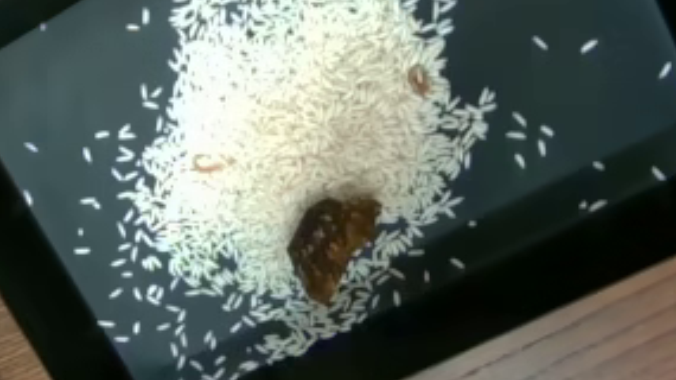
**Question:** Along the viewing direction, how far away is pixel x=183, y=181? (Unit: metres) Format: JSON
**Answer:** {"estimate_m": 0.302}

**Question:** Estimate the real-world distance between pixel x=183, y=181 and pixel x=632, y=157. (Unit: metres) Format: JSON
**Answer:** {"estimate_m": 0.172}

**Question:** how far is it pixel x=124, y=357 to pixel x=167, y=326
(Unit: metres) Format: JSON
**Answer:** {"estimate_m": 0.024}

**Question:** Can you tell how far pixel x=632, y=157 is from the camera? (Unit: metres) Format: JSON
**Answer:** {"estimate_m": 0.313}

**Question:** How far is it from pixel x=368, y=255 over to pixel x=162, y=112? (Unit: metres) Format: JSON
**Answer:** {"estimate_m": 0.100}

**Question:** Work out how far pixel x=368, y=255 is from the camera's viewpoint. (Unit: metres) Format: JSON
**Answer:** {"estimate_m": 0.315}

**Question:** Tell me the distance from the viewpoint to pixel x=162, y=112. (Unit: metres) Format: JSON
**Answer:** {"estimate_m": 0.296}

